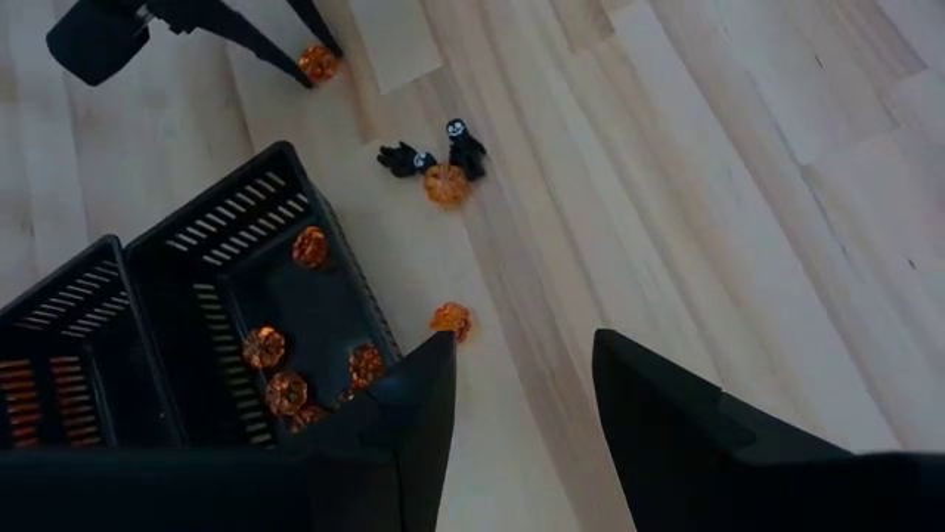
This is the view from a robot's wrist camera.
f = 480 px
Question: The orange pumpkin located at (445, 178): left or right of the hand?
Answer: Left

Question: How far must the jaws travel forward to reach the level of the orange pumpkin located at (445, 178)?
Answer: Roughly 0.172 meters

